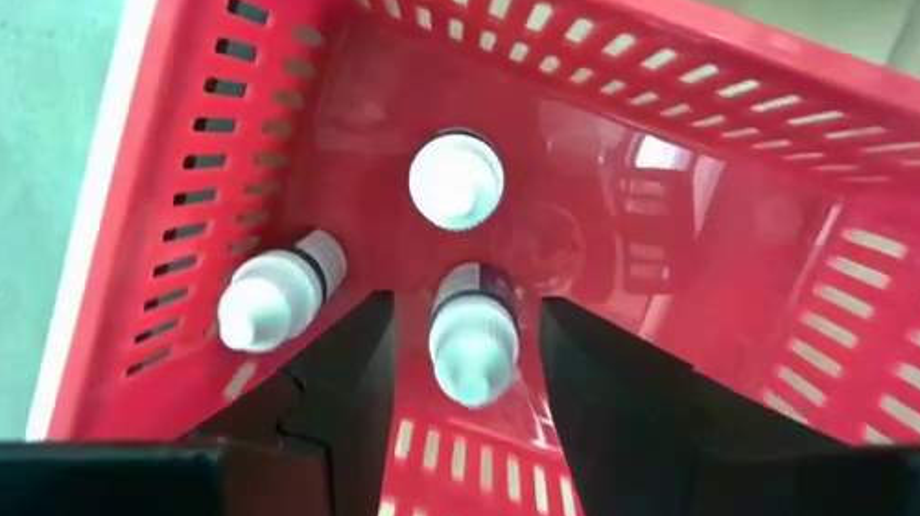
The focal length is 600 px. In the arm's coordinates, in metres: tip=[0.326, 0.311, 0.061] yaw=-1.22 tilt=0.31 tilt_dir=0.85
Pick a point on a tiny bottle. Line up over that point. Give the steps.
Tiny bottle: pixel (456, 170)
Where the gripper would land: (471, 309)
Offset right in the picture ≈ -0.002 m
Offset up in the picture ≈ 0.026 m
Picture right, in the arm's axes = (cos(yaw), sin(yaw)) = (cos(-1.22), sin(-1.22)) = (0.344, -0.939)
Picture up, in the arm's axes = (-sin(yaw), cos(yaw)) = (0.939, 0.344)
Move = offset right × picture right + offset up × picture up = -0.002 × (0.344, -0.939) + 0.026 × (0.939, 0.344) = (0.024, 0.011) m
Target = tip + move = (0.326, 0.311) + (0.024, 0.011) = (0.350, 0.322) m
Distance to move = √(0.024² + 0.011²) = 0.026 m
Lined up to begin with (within 0.02 m)? 0.026 ≥ 0.02, so no
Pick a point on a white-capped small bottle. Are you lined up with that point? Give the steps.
White-capped small bottle: pixel (284, 282)
Where the gripper would land: (471, 309)
Offset right in the picture ≈ -0.035 m
Offset up in the picture ≈ 0.005 m
Picture right, in the arm's axes = (cos(yaw), sin(yaw)) = (cos(-1.22), sin(-1.22)) = (0.344, -0.939)
Picture up, in the arm's axes = (-sin(yaw), cos(yaw)) = (0.939, 0.344)
Move = offset right × picture right + offset up × picture up = -0.035 × (0.344, -0.939) + 0.005 × (0.939, 0.344) = (-0.007, 0.035) m
Target = tip + move = (0.326, 0.311) + (-0.007, 0.035) = (0.319, 0.346) m
Distance to move = √((-0.007)² + 0.035²) = 0.036 m
Lined up (within 0.02 m)? 0.036 ≥ 0.02, so no
